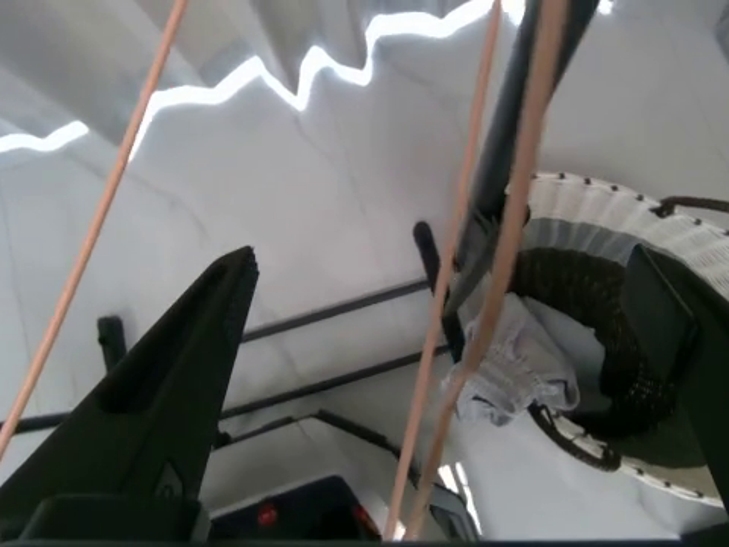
what depth is the point at (702, 187) at
No need to be exact. Say it as you would aloud.
Forty inches
What distance is there between the point at (391, 215) and the point at (260, 418)? No need to be exact. Say it as you would aloud.
Twenty inches
is the camera less than 50 inches away from the point at (260, 418)
Answer yes or no.
Yes
What distance is the point at (391, 215) from the camera at? No need to be exact. Say it as you would aloud.
Forty-three inches
Estimate depth: the point at (158, 231). No need to be exact. Say it as you would aloud.
Forty-five inches
Determine whether the point at (418, 61) is located at a distance greater than 30 inches from the camera. Answer yes or no.
Yes
Given 20 inches, is the point at (37, 327) nearer the camera than that? Answer yes or no.
No
How far does the camera sit from the point at (334, 344)? No need to be exact. Say it as you would aloud.
Forty-two inches
